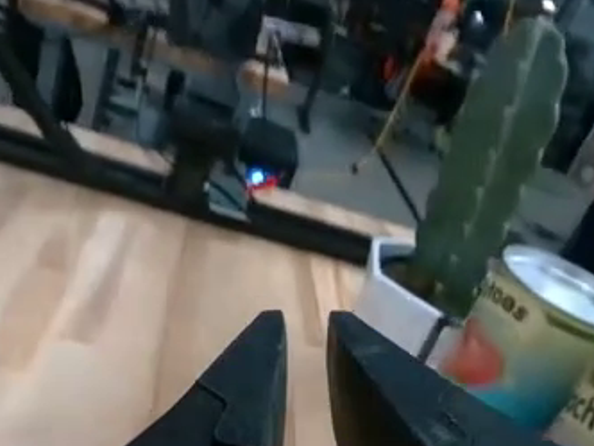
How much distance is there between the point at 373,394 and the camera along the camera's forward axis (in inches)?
3.01

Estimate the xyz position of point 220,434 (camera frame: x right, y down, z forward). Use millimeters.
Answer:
(-8, 23, 62)

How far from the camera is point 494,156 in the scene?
1.455ft

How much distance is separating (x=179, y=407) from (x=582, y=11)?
599.8 centimetres

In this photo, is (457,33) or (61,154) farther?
(457,33)

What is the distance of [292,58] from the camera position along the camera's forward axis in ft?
1.663

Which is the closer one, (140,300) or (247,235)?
(140,300)

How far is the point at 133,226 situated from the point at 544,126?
45.0 cm

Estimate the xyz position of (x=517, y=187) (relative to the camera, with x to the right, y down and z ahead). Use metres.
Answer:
(0.165, -0.026, 0.448)

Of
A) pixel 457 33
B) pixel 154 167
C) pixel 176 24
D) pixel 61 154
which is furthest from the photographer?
pixel 457 33

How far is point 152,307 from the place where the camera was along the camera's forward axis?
55.4 centimetres

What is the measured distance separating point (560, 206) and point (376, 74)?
183.9cm

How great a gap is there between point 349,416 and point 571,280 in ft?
0.787

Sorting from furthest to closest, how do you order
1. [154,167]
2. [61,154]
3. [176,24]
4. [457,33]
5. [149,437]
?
[457,33] > [154,167] > [61,154] > [176,24] > [149,437]

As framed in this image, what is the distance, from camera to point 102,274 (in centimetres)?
57.0

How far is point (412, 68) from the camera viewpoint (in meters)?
4.923

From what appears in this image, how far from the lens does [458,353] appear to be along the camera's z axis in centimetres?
30.0

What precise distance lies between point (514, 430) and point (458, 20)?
5.247 m

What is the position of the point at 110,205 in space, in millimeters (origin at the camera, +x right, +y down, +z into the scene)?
(-230, -22, 705)

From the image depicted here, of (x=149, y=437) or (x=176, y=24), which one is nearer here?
(x=149, y=437)

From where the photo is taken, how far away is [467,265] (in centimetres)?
47.1

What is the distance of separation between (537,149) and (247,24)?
0.784 feet

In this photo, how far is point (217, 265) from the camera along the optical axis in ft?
2.183
